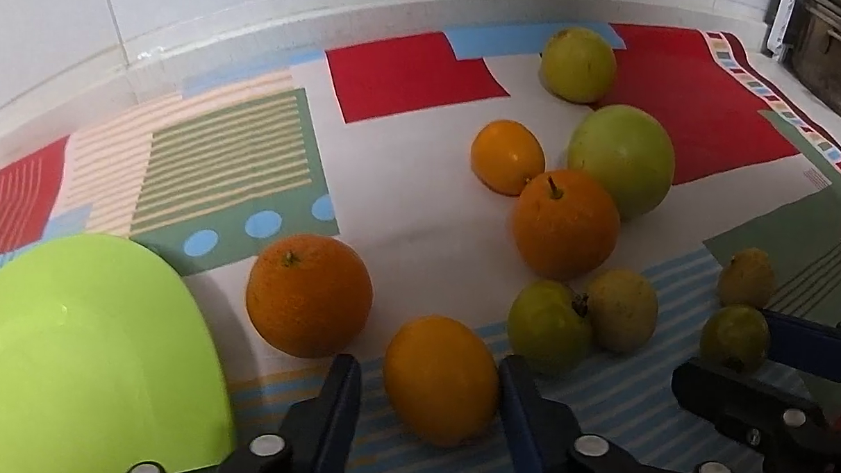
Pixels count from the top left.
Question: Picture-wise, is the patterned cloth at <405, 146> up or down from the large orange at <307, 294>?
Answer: up

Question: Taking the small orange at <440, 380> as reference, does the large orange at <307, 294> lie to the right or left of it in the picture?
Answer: left

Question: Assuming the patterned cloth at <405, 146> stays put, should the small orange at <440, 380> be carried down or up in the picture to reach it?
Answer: up

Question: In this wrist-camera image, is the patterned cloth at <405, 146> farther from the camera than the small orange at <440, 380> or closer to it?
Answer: farther

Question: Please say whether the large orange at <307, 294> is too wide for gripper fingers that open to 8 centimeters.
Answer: nope

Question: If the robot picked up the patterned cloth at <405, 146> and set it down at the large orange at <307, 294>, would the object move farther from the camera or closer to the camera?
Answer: closer

